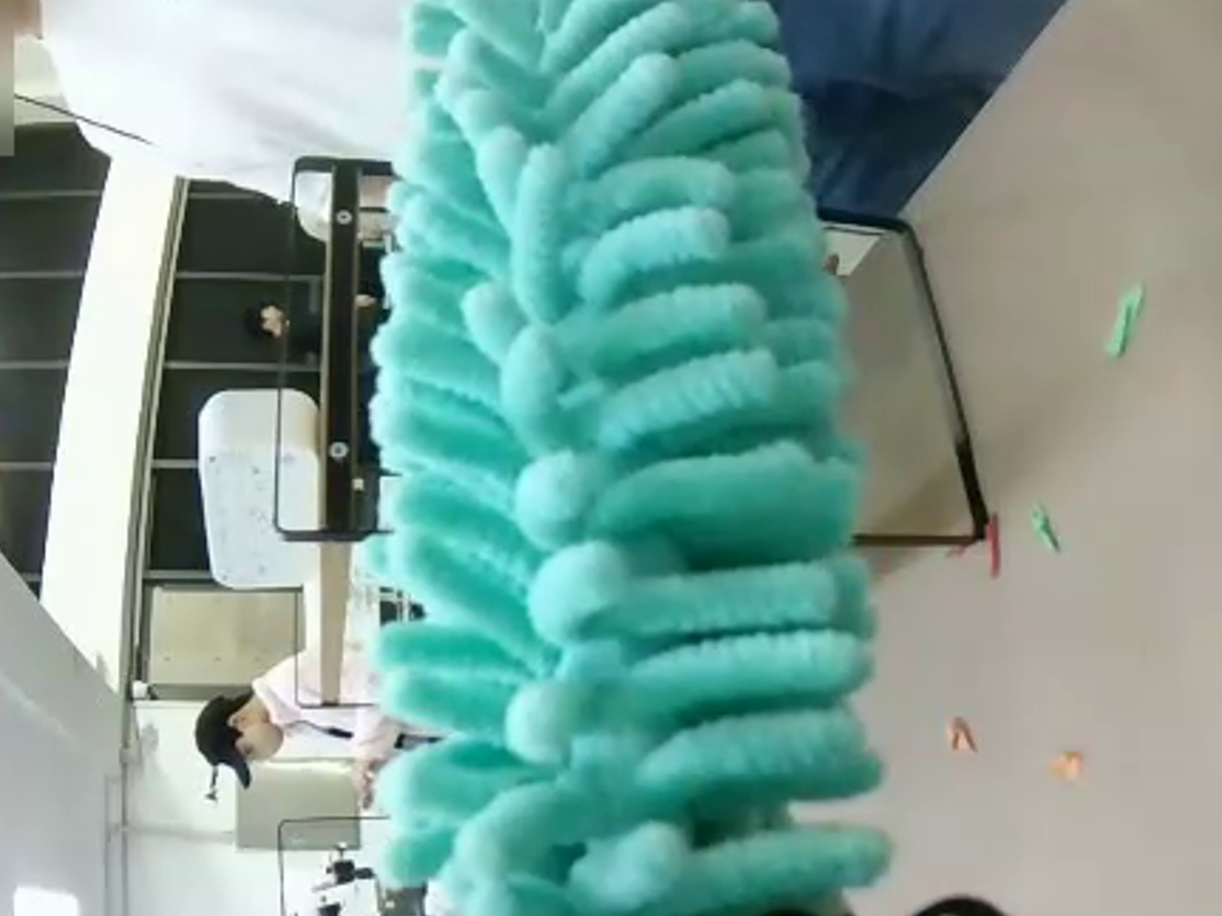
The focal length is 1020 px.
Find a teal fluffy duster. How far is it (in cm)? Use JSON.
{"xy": [611, 338], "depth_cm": 12.1}
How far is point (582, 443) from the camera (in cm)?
12.1
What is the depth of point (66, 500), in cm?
454.7
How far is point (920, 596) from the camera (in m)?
0.584
